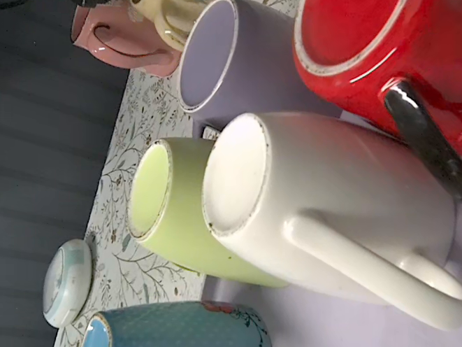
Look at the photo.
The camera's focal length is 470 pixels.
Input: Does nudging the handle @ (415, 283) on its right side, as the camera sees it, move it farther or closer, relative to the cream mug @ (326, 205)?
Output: closer
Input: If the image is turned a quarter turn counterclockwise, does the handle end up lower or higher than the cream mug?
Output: higher
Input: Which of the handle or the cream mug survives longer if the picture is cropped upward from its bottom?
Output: the cream mug
